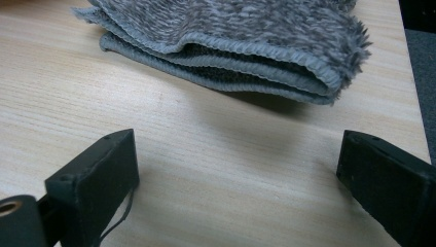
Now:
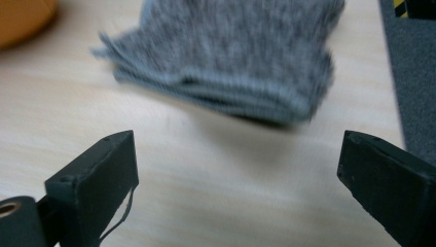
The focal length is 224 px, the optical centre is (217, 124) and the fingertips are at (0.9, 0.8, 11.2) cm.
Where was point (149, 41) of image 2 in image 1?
[143, 2]
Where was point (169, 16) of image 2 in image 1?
out of view
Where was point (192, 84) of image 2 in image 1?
[193, 54]
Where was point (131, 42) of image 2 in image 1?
[121, 2]
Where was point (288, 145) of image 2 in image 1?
[299, 133]
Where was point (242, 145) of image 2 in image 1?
[246, 131]
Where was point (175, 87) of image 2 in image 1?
[171, 60]
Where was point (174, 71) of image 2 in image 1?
[171, 38]
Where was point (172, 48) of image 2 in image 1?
[169, 13]
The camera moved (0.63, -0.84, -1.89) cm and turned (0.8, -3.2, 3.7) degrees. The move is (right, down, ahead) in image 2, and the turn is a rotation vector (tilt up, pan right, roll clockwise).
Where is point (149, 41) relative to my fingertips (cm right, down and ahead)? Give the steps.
Match in image 1: (143, 2)
Lens distortion: small
Without the rotation = (143, 2) rotated by (-0.8, 3.2, -3.7) degrees = (150, 13)
Disparity in y = 13 − 41 = -28 px
Pixels from centre = 13 − 124 = -111 px
Depth = (focal length × move down − pixels from centre × move ahead) ÷ disparity = (224 × (-0.84) − (-111) × (-1.89)) ÷ (-28) = (-188.16 − 209.79) ÷ (-28) = -397.95 ÷ (-28) = 14.2 cm
Right of the camera = (x − centre x) × depth ÷ focal length = (149 − 217) × 14.2 ÷ 224 = -4.3 cm
Down from the camera = (y − centre y) × depth ÷ focal length = (41 − 124) × 14.2 ÷ 224 = -5.3 cm
From the fingertips = (right, down, depth) − fingertips = (-4.3, -5.3, 14.2) − (0.9, 0.8, 11.2) = (-5.2, -6.1, 3.0) cm
Is that point where the fingertips would close? no
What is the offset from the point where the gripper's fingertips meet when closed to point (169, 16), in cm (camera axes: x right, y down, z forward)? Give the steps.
Match in image 1: out of view, so can't triangulate
Depth by eye ≈ 16.2 cm
Right of the camera = (x − centre x) × depth ÷ focal length = (169 − 217) × 16.2 ÷ 224 = -3.5 cm
Down from the camera = (y − centre y) × depth ÷ focal length = (16 − 124) × 16.2 ÷ 224 = -7.8 cm
From the fingertips = (right, down, depth) − fingertips = (-3.5, -7.8, 16.2) − (0.9, 0.8, 11.2) = (-4.4, -8.6, 5.0) cm
Is that point where the fingertips would close? no
